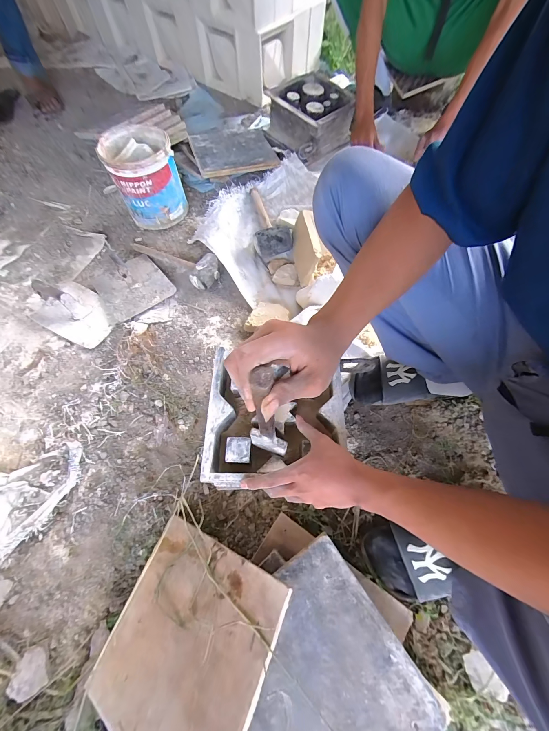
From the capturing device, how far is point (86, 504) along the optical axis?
53.7 centimetres

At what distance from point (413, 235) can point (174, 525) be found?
57.0cm

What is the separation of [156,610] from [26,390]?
536 millimetres

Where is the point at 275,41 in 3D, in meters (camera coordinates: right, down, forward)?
(0.002, -1.157, 1.006)

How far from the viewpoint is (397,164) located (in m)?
0.384

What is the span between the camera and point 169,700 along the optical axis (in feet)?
1.172

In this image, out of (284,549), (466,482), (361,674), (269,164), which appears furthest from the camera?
(269,164)

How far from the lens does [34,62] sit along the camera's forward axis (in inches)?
38.58

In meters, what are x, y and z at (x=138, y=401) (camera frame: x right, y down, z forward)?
(-0.301, 0.081, 0.622)

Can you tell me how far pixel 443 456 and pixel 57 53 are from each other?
6.489 feet

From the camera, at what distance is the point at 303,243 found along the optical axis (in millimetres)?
733

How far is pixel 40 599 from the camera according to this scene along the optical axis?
18.53 inches

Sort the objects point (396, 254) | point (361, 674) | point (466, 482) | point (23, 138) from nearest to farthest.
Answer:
point (396, 254) < point (361, 674) < point (466, 482) < point (23, 138)

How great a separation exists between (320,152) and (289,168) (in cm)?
15.4

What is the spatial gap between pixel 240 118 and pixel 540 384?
1293 millimetres

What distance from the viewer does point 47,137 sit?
1.013 meters

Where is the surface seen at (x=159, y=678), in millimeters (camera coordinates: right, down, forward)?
(-155, 420, 378)

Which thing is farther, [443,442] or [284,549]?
[443,442]

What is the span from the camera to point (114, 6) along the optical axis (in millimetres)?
992

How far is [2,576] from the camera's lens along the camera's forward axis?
482 mm

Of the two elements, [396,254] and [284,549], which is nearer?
[396,254]

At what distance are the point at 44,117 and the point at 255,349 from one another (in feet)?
4.834

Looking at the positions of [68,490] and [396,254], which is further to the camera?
[68,490]
